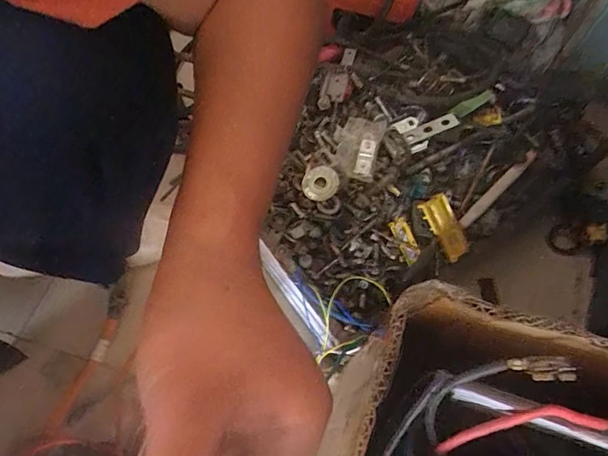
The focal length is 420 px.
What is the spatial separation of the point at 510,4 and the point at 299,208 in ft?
1.451

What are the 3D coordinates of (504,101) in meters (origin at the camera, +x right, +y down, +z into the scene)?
(0.282, -0.178, 0.603)

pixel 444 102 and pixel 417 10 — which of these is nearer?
pixel 444 102

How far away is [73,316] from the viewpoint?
538mm

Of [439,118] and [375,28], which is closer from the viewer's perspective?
[439,118]

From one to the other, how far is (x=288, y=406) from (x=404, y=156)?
444mm

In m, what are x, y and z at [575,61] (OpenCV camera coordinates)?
(0.418, -0.256, 0.661)

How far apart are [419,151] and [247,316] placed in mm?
453

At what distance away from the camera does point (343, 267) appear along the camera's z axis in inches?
20.32

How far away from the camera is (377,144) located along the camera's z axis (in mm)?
551

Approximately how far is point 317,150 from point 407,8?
0.343 metres

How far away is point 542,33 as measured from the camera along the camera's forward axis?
2.187ft

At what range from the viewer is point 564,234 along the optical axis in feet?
1.970

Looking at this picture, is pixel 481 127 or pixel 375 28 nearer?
pixel 481 127

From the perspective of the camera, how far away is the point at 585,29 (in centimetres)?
63.3

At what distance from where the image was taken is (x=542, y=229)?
588 millimetres

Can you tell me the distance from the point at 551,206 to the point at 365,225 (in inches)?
10.53

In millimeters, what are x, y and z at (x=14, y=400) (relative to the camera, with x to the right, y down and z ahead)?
(-340, 204, 494)

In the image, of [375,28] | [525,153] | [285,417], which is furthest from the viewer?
[375,28]

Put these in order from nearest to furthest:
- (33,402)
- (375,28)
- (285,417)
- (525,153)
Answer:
(285,417)
(33,402)
(525,153)
(375,28)

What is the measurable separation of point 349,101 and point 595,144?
35.7 cm

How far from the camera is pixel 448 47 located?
0.602m

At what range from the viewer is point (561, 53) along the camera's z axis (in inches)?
25.85
